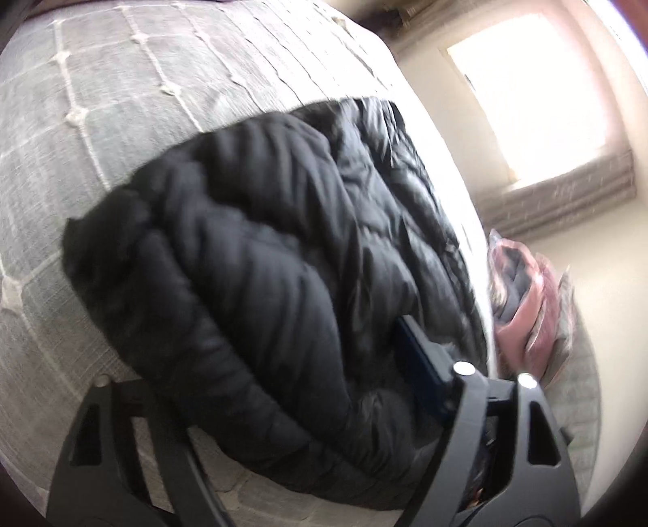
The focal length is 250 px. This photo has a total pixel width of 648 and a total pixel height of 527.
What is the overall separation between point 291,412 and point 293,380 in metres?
0.01

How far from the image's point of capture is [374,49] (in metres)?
0.73

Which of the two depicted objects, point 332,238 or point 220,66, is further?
point 220,66

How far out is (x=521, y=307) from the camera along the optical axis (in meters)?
0.80

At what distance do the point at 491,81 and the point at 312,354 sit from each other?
283.6 cm

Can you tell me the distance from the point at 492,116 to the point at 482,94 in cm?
25.1

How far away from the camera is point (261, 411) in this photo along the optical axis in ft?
0.21

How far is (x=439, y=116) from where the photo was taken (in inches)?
76.00

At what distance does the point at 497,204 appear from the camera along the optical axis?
6.228 ft

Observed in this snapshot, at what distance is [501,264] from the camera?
1052 millimetres

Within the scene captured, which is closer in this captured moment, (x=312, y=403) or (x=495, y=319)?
(x=312, y=403)

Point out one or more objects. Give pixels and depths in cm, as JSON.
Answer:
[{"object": "jacket", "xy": [251, 259], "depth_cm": 7.5}]

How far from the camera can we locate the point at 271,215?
0.287ft

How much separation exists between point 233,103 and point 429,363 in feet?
0.61

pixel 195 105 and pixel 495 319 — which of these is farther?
pixel 495 319

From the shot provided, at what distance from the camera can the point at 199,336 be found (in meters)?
0.06

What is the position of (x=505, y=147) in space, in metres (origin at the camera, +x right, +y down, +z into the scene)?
(1.949, -1.142, 1.783)

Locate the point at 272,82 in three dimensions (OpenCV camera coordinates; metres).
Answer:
(-0.037, -0.161, 0.182)
